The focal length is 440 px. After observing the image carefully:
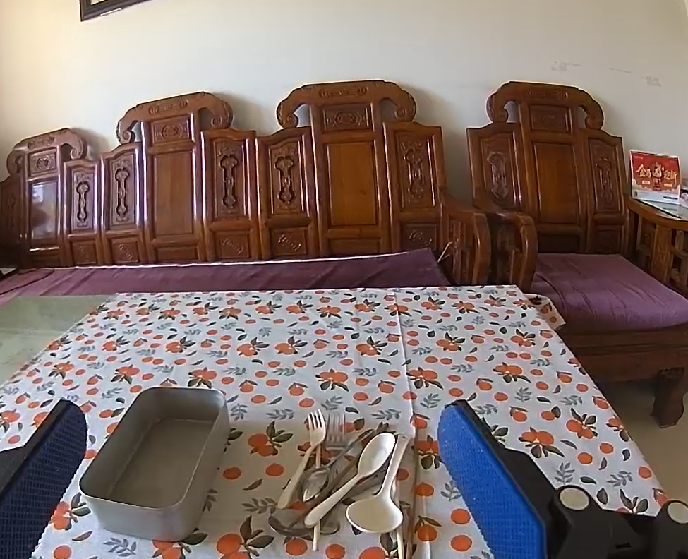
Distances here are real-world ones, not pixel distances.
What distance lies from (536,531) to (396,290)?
0.91 meters

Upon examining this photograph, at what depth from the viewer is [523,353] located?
68.7 cm

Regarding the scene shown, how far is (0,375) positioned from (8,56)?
190.5 cm

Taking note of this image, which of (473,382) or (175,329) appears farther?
(175,329)

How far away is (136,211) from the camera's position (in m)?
1.65

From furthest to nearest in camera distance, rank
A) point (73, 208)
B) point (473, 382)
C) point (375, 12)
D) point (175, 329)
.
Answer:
point (73, 208) > point (375, 12) > point (175, 329) > point (473, 382)

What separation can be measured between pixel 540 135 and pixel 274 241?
1.12m

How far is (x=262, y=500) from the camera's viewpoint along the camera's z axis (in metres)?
0.42

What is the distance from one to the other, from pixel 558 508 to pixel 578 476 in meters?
0.46

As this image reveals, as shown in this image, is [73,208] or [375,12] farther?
[73,208]

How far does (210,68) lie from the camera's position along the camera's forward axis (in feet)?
5.08

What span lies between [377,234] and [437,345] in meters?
0.91

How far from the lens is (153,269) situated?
5.140 ft

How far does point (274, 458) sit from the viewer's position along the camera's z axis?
1.577 ft

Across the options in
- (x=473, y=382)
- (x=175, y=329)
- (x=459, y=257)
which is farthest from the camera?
(x=459, y=257)

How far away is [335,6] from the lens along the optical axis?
145.7cm

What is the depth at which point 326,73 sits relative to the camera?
5.072 ft

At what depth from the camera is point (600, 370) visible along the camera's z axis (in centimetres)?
104.2

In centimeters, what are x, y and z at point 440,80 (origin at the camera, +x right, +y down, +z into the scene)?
(39.9, -75.5, 153.0)

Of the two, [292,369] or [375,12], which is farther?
[375,12]

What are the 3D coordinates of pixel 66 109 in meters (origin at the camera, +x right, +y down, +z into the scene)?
(-1.248, -0.811, 1.604)

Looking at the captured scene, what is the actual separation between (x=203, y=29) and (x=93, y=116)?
63.9 cm

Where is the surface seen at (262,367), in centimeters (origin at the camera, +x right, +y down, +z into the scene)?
(-12.9, 14.1, 68.0)
